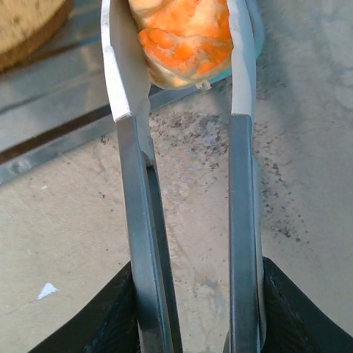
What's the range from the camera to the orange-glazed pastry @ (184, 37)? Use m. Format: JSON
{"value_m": 0.114}

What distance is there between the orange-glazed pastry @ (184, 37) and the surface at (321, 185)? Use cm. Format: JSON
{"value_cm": 24.5}

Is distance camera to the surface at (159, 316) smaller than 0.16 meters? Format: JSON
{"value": true}

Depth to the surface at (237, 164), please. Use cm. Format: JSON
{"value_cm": 8.4}

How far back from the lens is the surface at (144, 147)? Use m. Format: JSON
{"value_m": 0.091}

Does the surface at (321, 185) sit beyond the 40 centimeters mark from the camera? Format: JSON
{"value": false}

